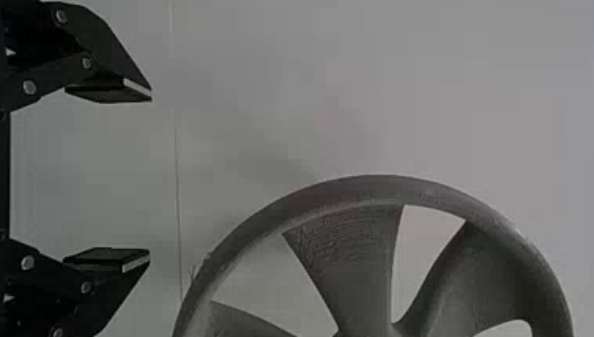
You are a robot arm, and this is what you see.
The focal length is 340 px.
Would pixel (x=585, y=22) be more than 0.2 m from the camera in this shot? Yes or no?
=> yes
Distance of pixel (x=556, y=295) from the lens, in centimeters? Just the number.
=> 24.1
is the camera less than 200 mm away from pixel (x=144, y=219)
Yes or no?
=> no
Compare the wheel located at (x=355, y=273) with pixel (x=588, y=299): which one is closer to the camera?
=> wheel located at (x=355, y=273)
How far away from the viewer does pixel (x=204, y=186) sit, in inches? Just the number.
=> 16.5
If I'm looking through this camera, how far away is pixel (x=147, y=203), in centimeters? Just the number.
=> 42.1
